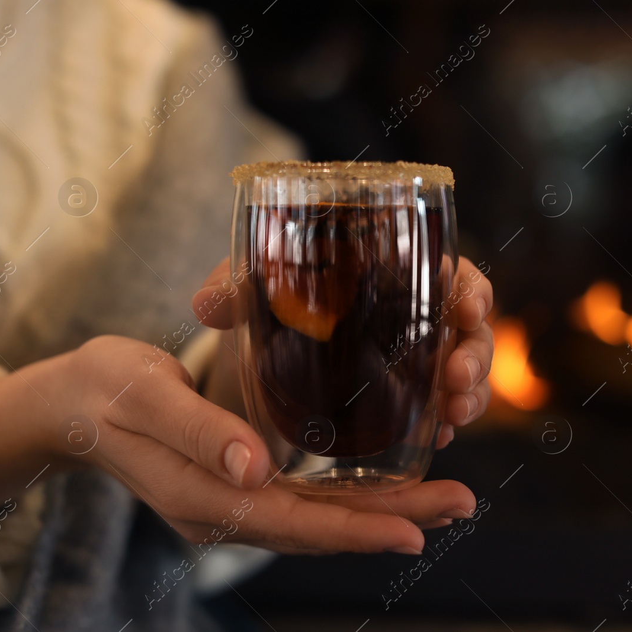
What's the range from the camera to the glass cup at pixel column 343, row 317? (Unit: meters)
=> 0.410 meters
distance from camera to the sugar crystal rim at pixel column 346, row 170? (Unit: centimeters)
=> 40.0 centimeters
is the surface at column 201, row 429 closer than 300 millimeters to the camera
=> no
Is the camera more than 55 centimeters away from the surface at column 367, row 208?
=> no
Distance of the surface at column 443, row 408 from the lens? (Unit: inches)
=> 18.4 inches
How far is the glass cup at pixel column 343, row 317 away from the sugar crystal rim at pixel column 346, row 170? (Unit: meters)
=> 0.053 meters
